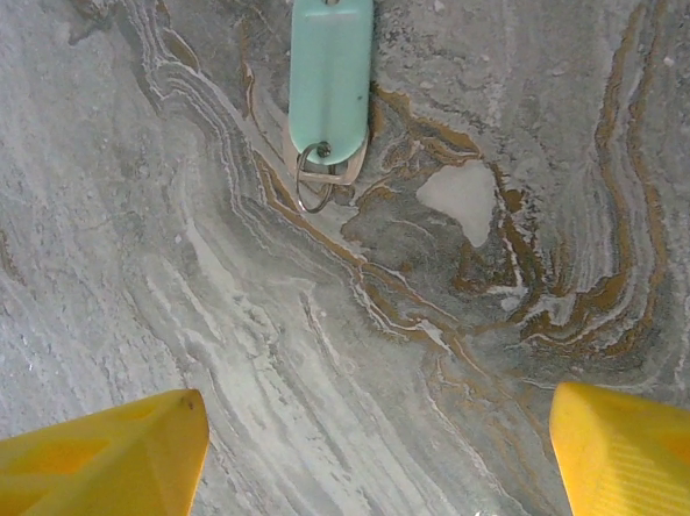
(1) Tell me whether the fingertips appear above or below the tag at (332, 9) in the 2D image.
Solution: below
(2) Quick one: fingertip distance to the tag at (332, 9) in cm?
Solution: 9.6 cm
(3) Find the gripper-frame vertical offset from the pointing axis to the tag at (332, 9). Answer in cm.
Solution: up by 7.5 cm
